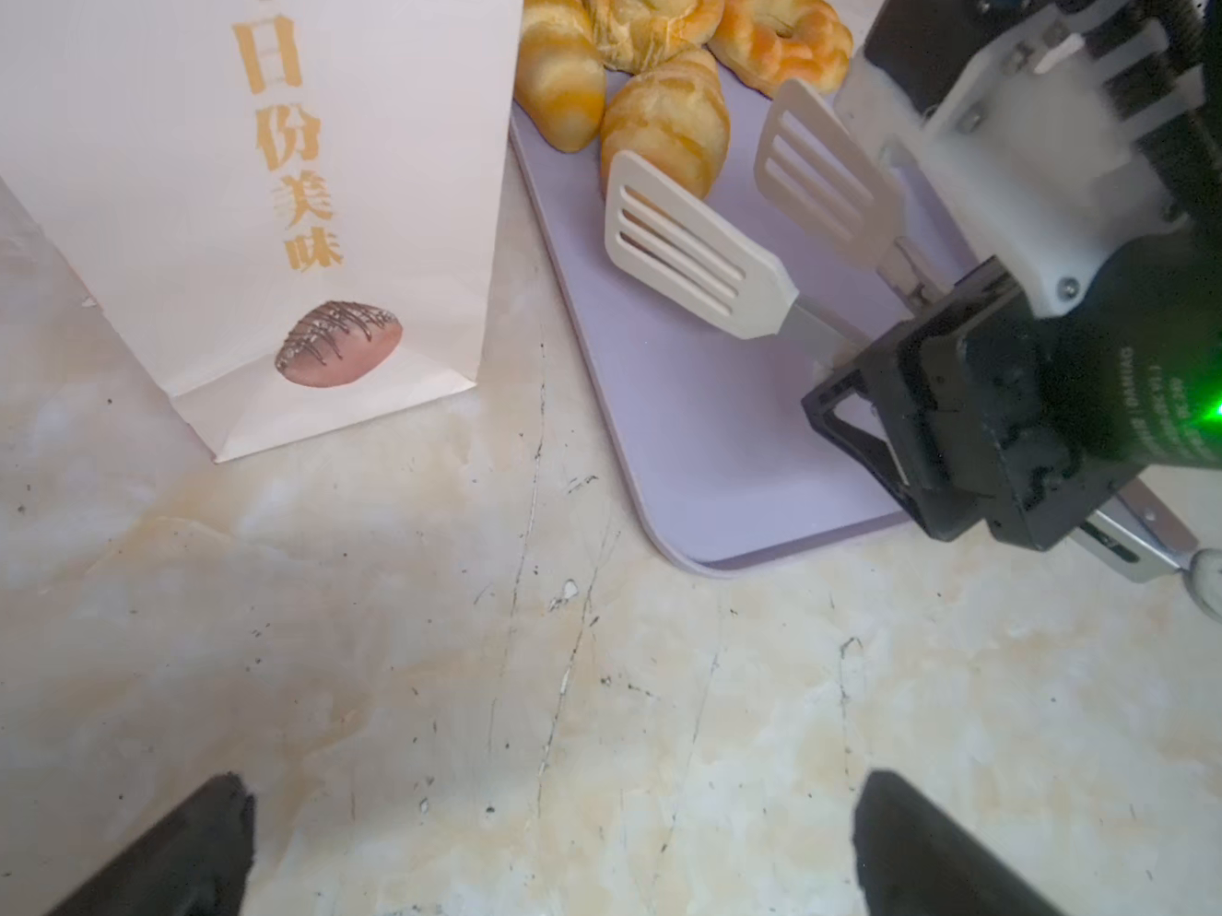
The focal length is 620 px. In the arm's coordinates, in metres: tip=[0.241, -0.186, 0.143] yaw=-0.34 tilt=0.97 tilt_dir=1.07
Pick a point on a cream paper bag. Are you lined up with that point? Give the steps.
Cream paper bag: at (229, 86)
Going straight down, the gripper lands at: (456, 813)
Offset right in the picture ≈ -0.069 m
Offset up in the picture ≈ 0.122 m
Picture right, in the arm's axes = (cos(yaw), sin(yaw)) = (cos(-0.34), sin(-0.34)) = (0.943, -0.333)
Picture up, in the arm's axes = (-sin(yaw), cos(yaw)) = (0.333, 0.943)
Move = offset right × picture right + offset up × picture up = -0.069 × (0.943, -0.333) + 0.122 × (0.333, 0.943) = (-0.024, 0.138) m
Target = tip + move = (0.241, -0.186) + (-0.024, 0.138) = (0.217, -0.048) m
Distance to move = √((-0.024)² + 0.138²) = 0.140 m
Lined up (within 0.02 m)? 0.140 ≥ 0.02, so no
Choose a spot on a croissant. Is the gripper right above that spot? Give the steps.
Croissant: at (664, 121)
Going straight down, the gripper lands at: (456, 813)
Offset right in the picture ≈ 0.081 m
Offset up in the picture ≈ 0.286 m
Picture right, in the arm's axes = (cos(yaw), sin(yaw)) = (cos(-0.34), sin(-0.34)) = (0.943, -0.333)
Picture up, in the arm's axes = (-sin(yaw), cos(yaw)) = (0.333, 0.943)
Move = offset right × picture right + offset up × picture up = 0.081 × (0.943, -0.333) + 0.286 × (0.333, 0.943) = (0.172, 0.243) m
Target = tip + move = (0.241, -0.186) + (0.172, 0.243) = (0.413, 0.057) m
Distance to move = √(0.172² + 0.243²) = 0.298 m
Lined up (within 0.02 m)? 0.298 ≥ 0.02, so no
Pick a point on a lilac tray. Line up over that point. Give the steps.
Lilac tray: at (745, 493)
Going straight down, the gripper lands at: (456, 813)
Offset right in the picture ≈ 0.124 m
Offset up in the picture ≈ 0.120 m
Picture right, in the arm's axes = (cos(yaw), sin(yaw)) = (cos(-0.34), sin(-0.34)) = (0.943, -0.333)
Picture up, in the arm's axes = (-sin(yaw), cos(yaw)) = (0.333, 0.943)
Move = offset right × picture right + offset up × picture up = 0.124 × (0.943, -0.333) + 0.120 × (0.333, 0.943) = (0.157, 0.072) m
Target = tip + move = (0.241, -0.186) + (0.157, 0.072) = (0.398, -0.114) m
Distance to move = √(0.157² + 0.072²) = 0.173 m
Lined up before the move (within 0.02 m)? 0.173 ≥ 0.02, so no
